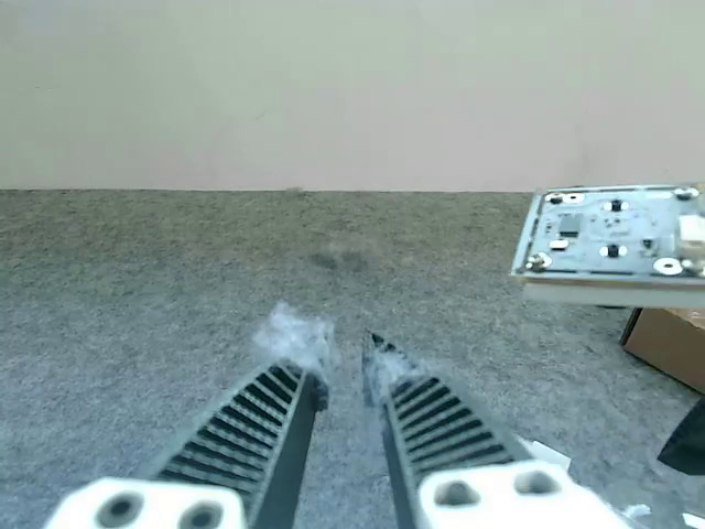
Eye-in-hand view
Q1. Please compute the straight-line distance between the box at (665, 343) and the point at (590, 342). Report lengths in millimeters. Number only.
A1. 40

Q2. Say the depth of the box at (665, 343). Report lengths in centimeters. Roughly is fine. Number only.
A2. 28

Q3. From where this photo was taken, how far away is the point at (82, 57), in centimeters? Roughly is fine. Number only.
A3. 38

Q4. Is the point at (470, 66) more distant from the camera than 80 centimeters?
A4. No

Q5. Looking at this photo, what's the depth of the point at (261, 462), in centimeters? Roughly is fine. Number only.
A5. 9

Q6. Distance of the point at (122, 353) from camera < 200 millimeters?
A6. No

